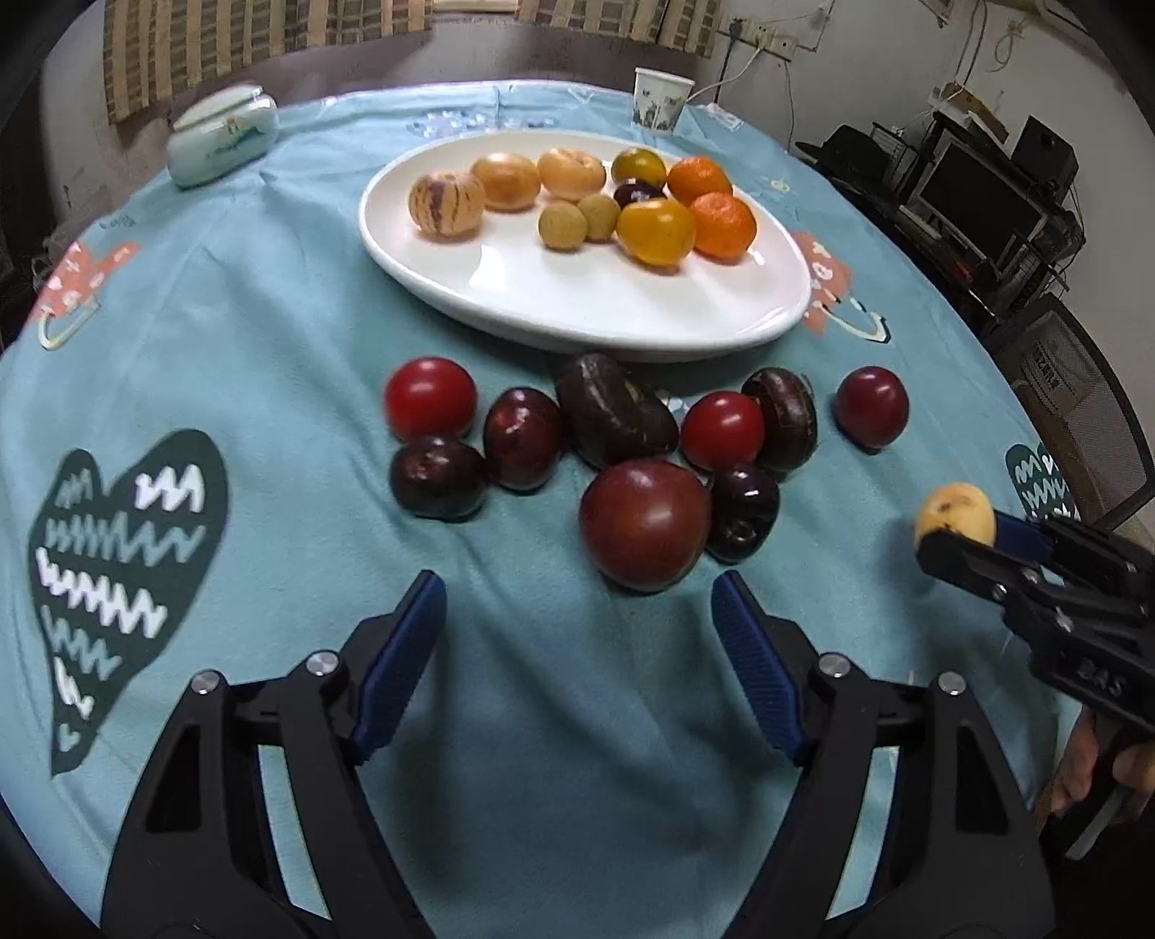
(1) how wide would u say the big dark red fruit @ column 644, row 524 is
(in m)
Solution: Around 0.04 meters.
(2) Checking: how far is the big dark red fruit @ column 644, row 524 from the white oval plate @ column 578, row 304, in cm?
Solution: Around 13 centimeters.
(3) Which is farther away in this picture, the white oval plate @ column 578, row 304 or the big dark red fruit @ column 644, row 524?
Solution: The white oval plate.
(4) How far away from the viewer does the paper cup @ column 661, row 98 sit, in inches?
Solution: Around 15 inches.
